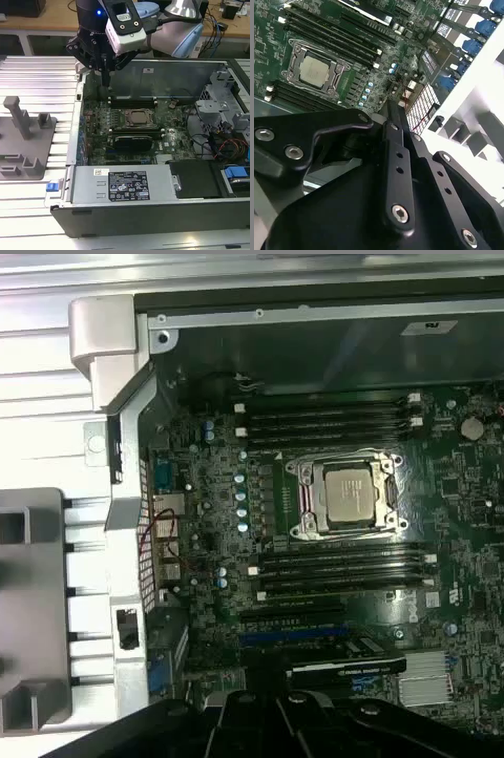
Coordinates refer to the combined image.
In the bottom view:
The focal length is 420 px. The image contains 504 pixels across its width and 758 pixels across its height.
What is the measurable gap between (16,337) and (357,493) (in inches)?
13.29

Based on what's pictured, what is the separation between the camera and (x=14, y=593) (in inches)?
13.98

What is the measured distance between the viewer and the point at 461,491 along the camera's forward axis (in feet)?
1.208

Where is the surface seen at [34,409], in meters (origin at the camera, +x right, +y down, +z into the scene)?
(-0.198, -0.087, 0.371)

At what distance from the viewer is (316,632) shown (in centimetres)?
35.0

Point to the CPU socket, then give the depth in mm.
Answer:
[350,495], 355 mm

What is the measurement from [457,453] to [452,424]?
26mm

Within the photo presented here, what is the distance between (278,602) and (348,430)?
6.28 inches

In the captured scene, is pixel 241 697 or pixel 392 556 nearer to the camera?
pixel 241 697

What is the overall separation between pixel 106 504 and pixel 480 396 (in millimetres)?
346

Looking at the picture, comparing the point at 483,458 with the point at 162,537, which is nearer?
the point at 162,537

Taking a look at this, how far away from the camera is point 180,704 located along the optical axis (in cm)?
11.1

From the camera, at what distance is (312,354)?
0.904ft

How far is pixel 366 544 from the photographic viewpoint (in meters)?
0.360

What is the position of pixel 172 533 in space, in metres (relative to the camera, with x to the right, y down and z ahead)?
(-0.063, 0.022, 0.327)

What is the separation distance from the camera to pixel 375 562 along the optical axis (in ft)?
1.177

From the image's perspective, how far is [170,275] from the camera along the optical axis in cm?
38.2

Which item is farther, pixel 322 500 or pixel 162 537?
pixel 322 500
